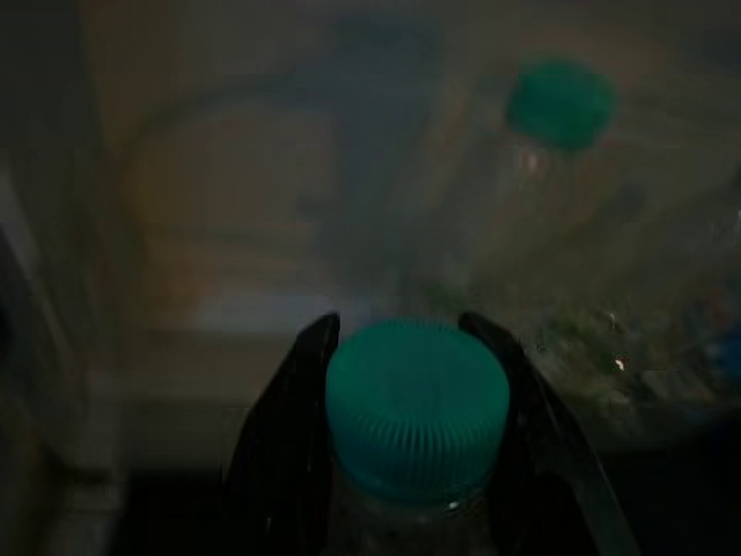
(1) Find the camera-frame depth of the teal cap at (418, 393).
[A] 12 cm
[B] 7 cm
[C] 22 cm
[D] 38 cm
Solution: [B]
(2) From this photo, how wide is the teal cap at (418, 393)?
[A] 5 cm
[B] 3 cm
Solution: [B]
